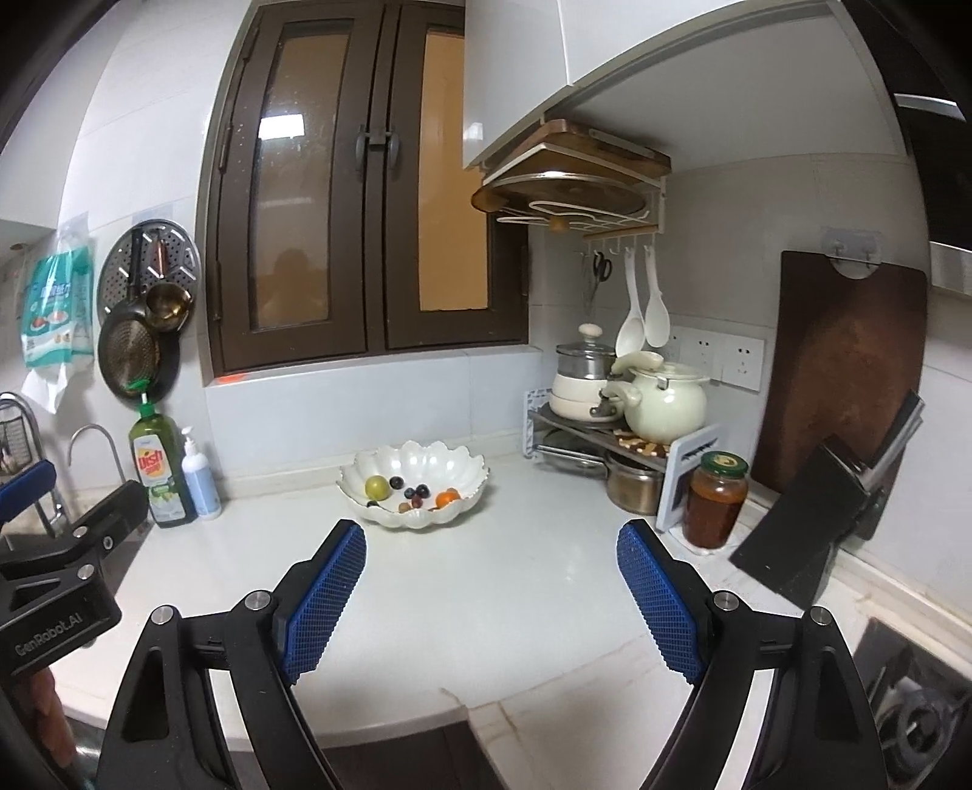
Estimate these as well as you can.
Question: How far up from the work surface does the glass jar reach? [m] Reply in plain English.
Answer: It stands 0.147 m high.

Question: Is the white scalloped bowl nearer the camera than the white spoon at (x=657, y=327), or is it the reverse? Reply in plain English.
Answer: Pretty sure it's the white spoon.

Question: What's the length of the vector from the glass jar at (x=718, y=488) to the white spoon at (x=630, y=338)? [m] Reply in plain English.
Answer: 0.333 m or so.

